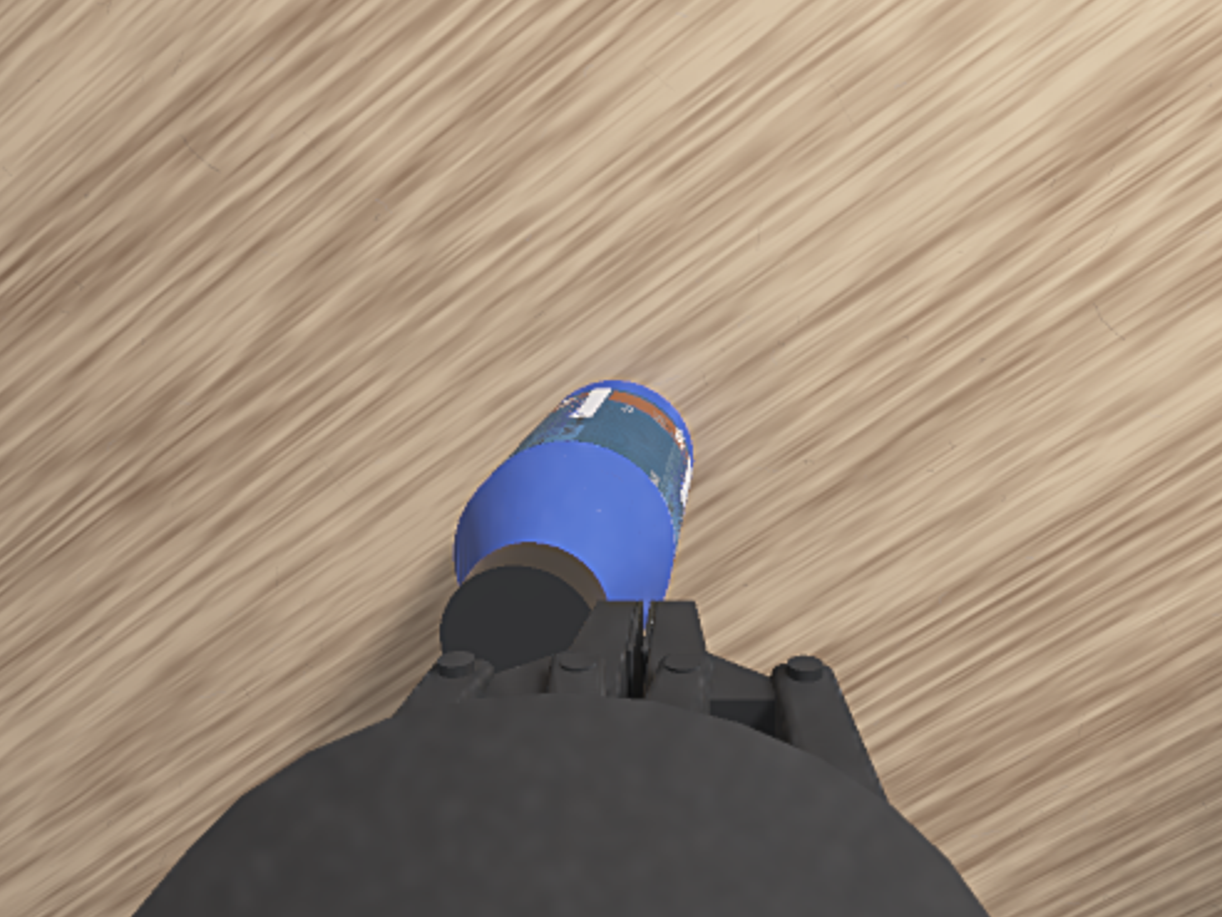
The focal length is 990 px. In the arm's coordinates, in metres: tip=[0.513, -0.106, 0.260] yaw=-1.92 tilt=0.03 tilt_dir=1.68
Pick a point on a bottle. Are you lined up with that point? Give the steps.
Bottle: pixel (570, 525)
Where the gripper would land: (698, 426)
Offset right in the picture: about -0.020 m
Offset up in the picture: about 0.005 m (as if seen from straight overhead; perspective puts the point's pixel below the landing spot)
Picture right, in the arm's axes = (cos(yaw), sin(yaw)) = (cos(-1.92), sin(-1.92)) = (-0.342, -0.940)
Picture up, in the arm's axes = (-sin(yaw), cos(yaw)) = (0.940, -0.342)
Move = offset right * picture right + offset up * picture up = -0.020 * (-0.342, -0.940) + 0.005 * (0.940, -0.342) = (0.012, 0.017) m
Goal = tip + move = (0.513, -0.106) + (0.012, 0.017) = (0.525, -0.089) m
Length of the move = sqrt(0.012^2 + 0.017^2) = 0.021 m
Lined up (within 0.02 m)? 0.021 >= 0.02, so no
